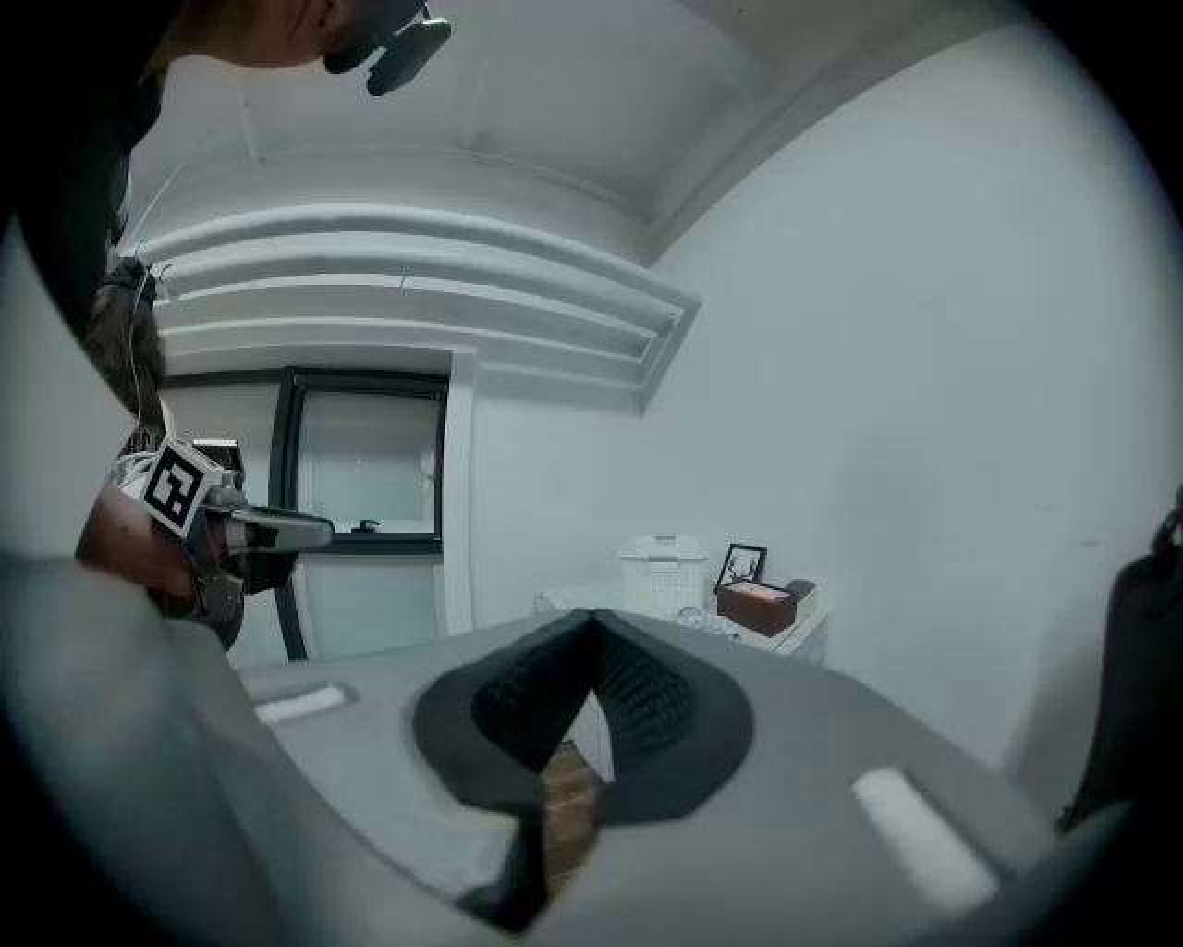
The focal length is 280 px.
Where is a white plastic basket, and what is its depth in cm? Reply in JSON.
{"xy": [662, 570], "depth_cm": 73.6}
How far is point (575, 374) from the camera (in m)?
1.478
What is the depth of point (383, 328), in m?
1.035
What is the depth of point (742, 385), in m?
1.002
